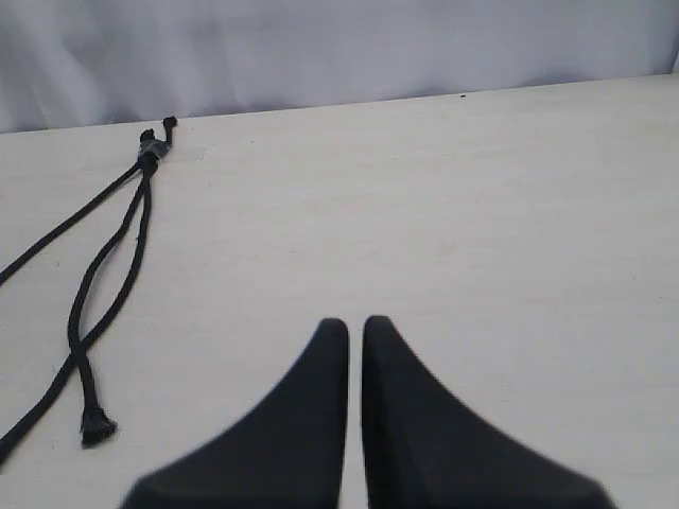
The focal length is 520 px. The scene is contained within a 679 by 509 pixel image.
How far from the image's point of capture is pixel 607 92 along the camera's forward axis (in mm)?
656

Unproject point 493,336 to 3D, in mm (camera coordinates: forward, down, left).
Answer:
(354, 70, -105)

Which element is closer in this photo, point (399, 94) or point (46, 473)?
point (46, 473)

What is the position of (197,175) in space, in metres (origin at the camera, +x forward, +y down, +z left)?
(0.565, -0.062, 0.151)

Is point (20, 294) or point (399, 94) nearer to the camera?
point (20, 294)

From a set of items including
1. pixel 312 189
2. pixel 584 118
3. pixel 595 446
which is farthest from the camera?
pixel 584 118

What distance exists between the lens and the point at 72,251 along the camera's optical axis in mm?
469

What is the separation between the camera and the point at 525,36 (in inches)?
25.54

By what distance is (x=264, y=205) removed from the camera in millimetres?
509

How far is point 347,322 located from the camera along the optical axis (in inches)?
14.74

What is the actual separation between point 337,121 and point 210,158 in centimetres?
16.4

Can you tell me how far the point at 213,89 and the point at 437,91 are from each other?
0.292 m

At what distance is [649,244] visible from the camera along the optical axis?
16.48 inches

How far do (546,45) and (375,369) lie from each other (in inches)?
26.47

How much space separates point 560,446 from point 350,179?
32.0cm

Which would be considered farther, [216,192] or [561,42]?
[561,42]

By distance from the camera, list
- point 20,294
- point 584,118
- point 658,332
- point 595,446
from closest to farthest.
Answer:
point 595,446
point 658,332
point 20,294
point 584,118

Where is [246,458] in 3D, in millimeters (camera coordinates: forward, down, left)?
(62, 26, 11)

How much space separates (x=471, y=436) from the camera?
2.72 inches

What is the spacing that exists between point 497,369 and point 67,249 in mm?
377

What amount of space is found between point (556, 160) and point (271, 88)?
360 mm

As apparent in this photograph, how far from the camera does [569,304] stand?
1.222 ft

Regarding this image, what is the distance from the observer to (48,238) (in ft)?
1.598
